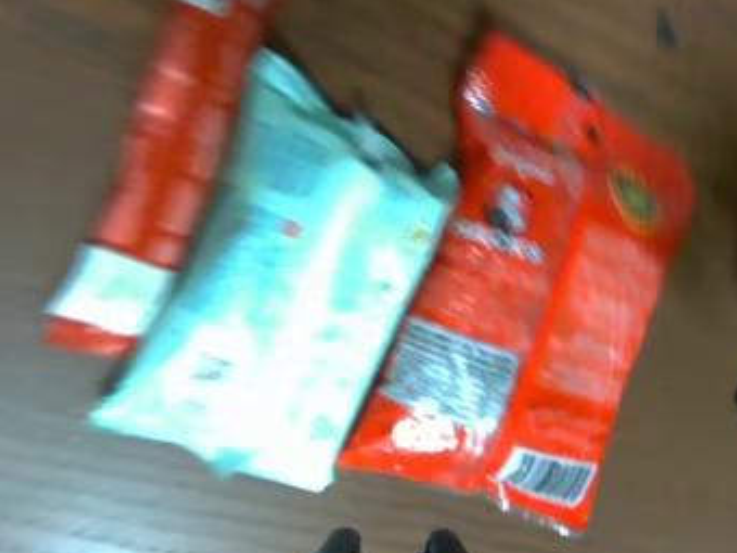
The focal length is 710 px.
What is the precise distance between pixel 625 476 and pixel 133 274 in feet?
0.741

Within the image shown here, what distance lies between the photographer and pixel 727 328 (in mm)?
321

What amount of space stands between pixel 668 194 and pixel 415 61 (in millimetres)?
117

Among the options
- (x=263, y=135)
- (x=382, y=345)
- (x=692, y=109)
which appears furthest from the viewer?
(x=692, y=109)

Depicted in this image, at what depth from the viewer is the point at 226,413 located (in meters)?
0.232

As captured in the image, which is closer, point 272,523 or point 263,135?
point 263,135

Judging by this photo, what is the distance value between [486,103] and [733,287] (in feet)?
0.515

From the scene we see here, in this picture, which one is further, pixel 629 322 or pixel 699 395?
pixel 699 395

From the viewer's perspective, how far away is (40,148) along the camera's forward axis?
0.749 feet

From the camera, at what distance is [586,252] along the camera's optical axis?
0.842 ft

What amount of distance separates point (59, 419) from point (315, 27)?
0.161m

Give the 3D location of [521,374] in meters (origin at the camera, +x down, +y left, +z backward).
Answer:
(0.036, -0.055, -0.253)

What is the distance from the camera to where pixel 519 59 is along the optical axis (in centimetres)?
25.6

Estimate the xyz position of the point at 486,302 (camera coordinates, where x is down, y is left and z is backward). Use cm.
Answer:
(0.9, -4.2, -24.7)

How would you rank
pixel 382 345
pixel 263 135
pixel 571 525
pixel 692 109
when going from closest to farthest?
pixel 263 135 < pixel 382 345 < pixel 571 525 < pixel 692 109

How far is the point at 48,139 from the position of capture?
22.9cm

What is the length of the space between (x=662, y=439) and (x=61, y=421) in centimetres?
25.1

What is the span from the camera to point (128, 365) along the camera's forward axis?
9.08 inches

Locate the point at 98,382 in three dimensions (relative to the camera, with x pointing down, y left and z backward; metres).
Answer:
(0.036, 0.091, -0.238)

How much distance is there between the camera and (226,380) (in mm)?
229

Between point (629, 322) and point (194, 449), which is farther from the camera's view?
point (629, 322)

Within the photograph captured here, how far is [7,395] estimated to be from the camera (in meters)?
0.230

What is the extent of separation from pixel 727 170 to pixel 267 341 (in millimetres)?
222
